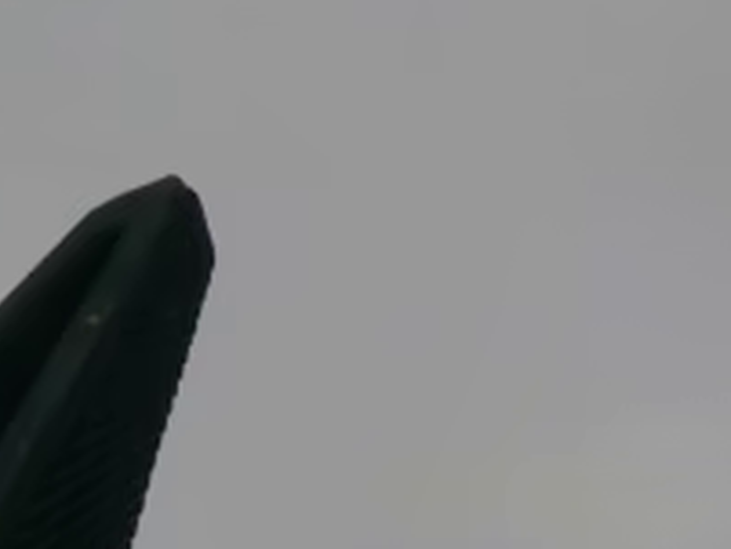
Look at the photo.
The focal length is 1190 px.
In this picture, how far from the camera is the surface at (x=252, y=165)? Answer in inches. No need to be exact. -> 14 inches from the camera.
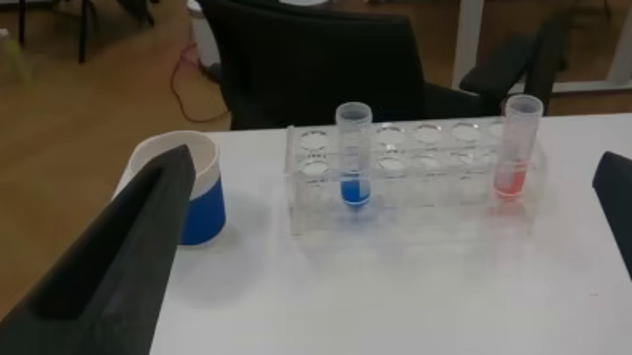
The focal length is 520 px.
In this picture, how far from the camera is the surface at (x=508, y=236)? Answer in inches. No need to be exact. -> 19 inches from the camera.
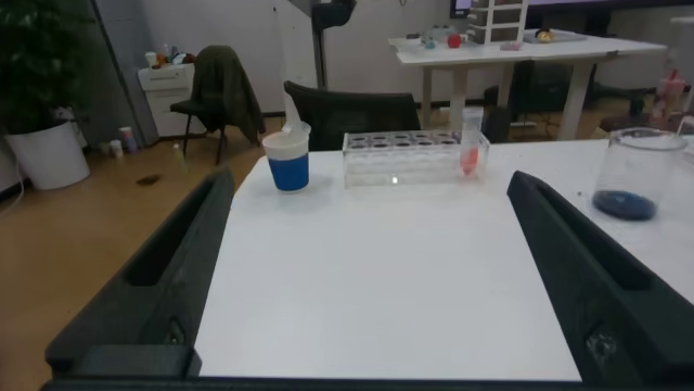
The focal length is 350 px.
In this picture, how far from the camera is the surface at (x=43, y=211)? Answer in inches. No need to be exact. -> 85 inches from the camera.
